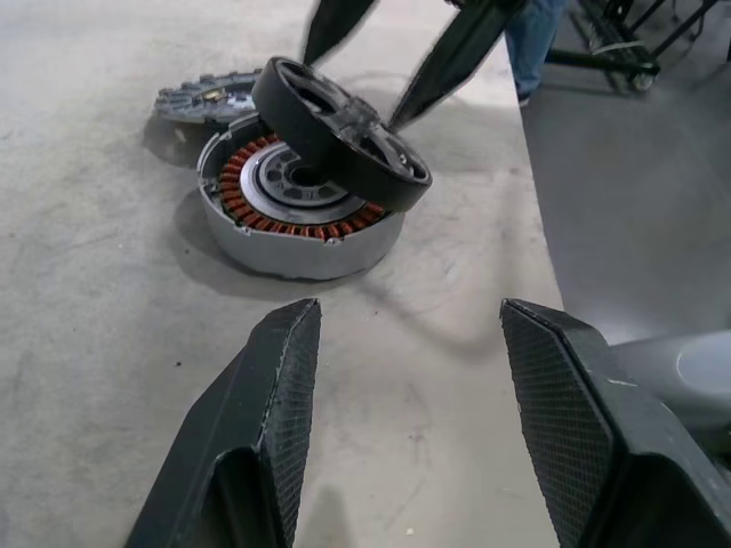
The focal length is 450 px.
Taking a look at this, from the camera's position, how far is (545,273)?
205 millimetres

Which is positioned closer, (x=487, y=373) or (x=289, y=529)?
(x=289, y=529)

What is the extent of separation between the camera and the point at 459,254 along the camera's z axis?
0.209 meters

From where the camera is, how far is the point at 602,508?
0.062m

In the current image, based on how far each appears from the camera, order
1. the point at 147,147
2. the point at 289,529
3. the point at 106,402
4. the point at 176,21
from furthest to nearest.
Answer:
the point at 176,21, the point at 147,147, the point at 106,402, the point at 289,529

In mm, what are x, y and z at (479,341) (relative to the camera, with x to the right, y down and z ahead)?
(45, 27, 178)

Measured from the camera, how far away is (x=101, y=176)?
22.2cm

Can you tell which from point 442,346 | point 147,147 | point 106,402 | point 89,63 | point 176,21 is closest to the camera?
point 106,402

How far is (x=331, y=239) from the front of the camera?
0.175 m

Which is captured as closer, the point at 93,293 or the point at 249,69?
the point at 93,293

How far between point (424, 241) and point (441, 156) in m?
0.069

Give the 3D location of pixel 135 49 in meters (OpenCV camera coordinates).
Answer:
(-0.156, -0.152, 0.302)

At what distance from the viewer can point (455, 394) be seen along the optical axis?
0.532 feet

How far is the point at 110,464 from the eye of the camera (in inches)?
5.44

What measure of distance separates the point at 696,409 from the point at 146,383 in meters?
0.342

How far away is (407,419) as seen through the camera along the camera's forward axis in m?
0.155

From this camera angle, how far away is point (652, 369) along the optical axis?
336 mm

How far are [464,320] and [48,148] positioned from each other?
226 mm

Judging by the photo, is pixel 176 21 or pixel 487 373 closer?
pixel 487 373

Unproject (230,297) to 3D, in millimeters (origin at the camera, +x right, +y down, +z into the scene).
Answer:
(-55, 9, 183)

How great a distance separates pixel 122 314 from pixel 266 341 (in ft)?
0.403

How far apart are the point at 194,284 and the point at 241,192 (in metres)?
0.043

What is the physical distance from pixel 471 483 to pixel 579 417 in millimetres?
89
